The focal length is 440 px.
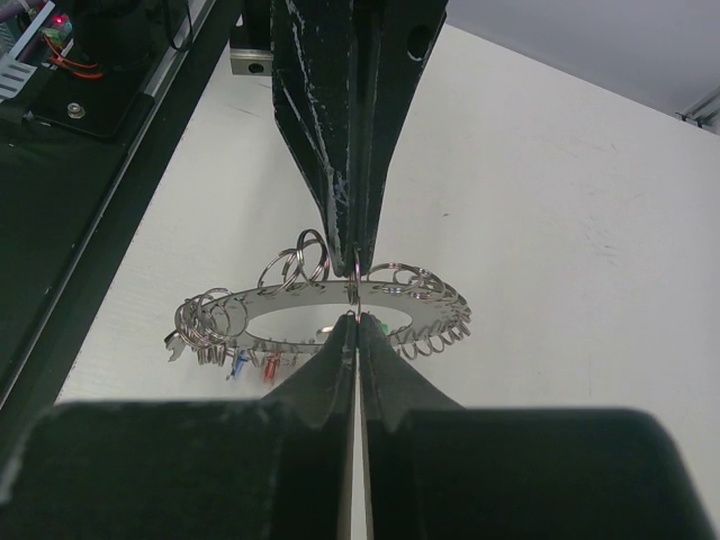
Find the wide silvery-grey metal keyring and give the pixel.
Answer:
[288, 297]

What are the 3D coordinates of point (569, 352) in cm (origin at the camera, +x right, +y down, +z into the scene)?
(20.6, 7.6, 43.2)

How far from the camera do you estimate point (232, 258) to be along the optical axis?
0.377 meters

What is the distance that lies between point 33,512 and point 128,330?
0.345m

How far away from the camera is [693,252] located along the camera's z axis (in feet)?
1.747

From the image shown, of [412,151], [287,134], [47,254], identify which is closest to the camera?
[287,134]

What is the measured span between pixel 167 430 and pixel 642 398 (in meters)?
0.513

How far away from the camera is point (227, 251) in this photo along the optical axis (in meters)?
0.378

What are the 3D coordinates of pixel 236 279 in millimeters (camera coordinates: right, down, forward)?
(-105, 3, 371)

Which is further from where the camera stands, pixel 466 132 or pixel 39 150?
pixel 466 132

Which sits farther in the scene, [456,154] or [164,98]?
[456,154]

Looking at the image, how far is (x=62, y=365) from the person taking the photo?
1.039ft

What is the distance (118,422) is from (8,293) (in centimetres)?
37.4

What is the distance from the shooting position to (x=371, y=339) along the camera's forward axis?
0.120m

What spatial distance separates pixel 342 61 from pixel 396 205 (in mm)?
318

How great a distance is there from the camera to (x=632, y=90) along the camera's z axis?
27.01 inches

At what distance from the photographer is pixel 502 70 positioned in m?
0.566

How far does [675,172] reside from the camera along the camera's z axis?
581 millimetres
